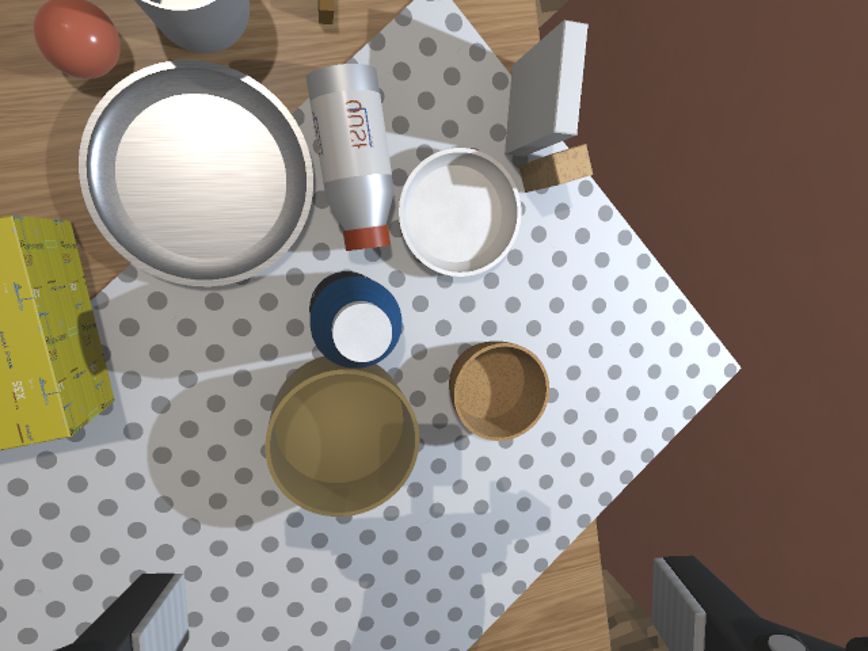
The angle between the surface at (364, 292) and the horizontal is 61°.
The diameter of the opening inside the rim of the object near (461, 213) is 81 millimeters.
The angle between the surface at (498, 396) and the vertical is 90°.
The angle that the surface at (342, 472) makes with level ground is 0°.
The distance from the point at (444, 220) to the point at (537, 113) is 95 millimeters.
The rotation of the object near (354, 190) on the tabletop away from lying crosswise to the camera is 82°.
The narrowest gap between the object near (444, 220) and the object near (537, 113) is 13 millimeters.
